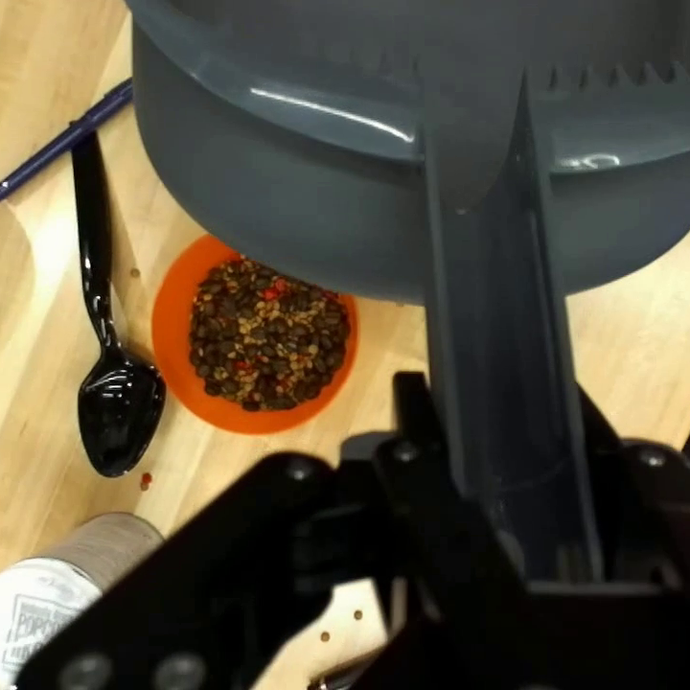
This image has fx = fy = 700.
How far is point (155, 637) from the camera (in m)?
0.082
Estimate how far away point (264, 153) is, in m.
0.171
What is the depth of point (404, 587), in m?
0.102
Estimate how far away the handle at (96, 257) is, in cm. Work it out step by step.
Physical size ≈ 13.8 cm
Edge pixels: (87, 136), (103, 347)
Apparent size = √((103 - 87)² + (347 - 136)²) = 212 px
Distance = focal length × physical size / apparent size = 700 × 13.8 / 212 = 45.6 cm
